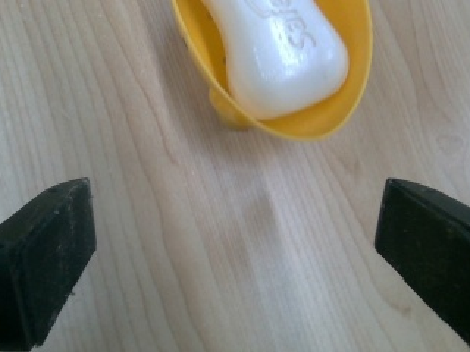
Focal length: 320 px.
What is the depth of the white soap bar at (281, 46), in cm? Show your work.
True span ≈ 4.4 cm
Opposite edges: (227, 62), (334, 31)
Span in the image = sqrt((334 - 227)^2 + (62 - 31)^2) = 111 px
Distance = focal length * true span / span in the image = 320 * 4.4 / 111 = 12.7 cm
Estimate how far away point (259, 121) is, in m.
0.14
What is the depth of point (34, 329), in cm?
6.6
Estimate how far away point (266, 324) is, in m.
0.17
